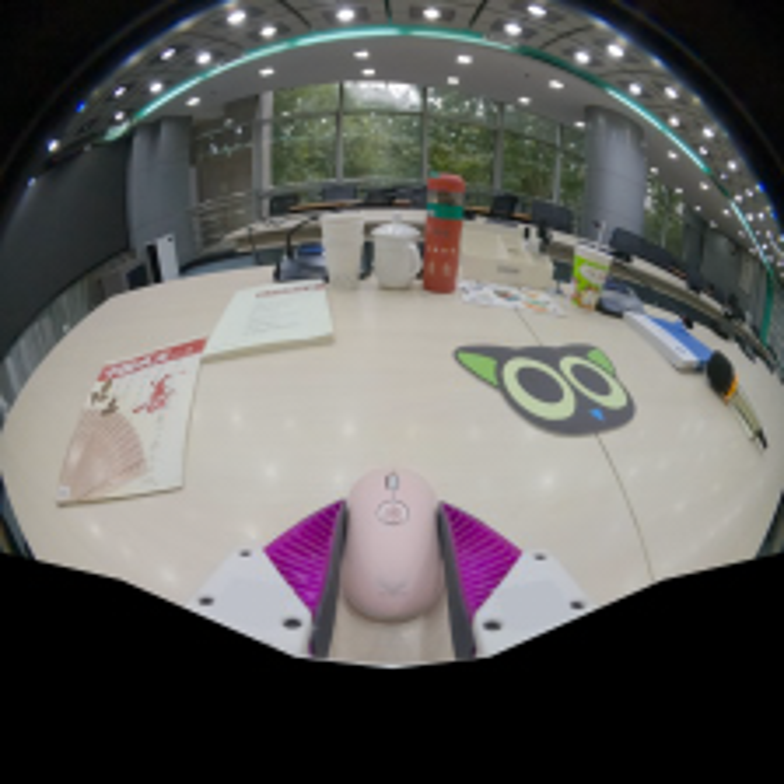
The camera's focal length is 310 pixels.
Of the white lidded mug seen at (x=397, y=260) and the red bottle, the white lidded mug is less tall.
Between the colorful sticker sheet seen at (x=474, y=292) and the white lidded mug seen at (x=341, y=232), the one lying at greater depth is the colorful sticker sheet.
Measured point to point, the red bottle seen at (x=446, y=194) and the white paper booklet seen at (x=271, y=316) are 13.8 in apart.
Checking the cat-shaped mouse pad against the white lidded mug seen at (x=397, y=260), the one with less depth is the cat-shaped mouse pad.
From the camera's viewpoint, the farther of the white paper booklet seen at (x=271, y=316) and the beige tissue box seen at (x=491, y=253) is the beige tissue box.
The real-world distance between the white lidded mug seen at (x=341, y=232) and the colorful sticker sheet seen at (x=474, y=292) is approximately 10.7 in.
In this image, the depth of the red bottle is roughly 17.0 in.
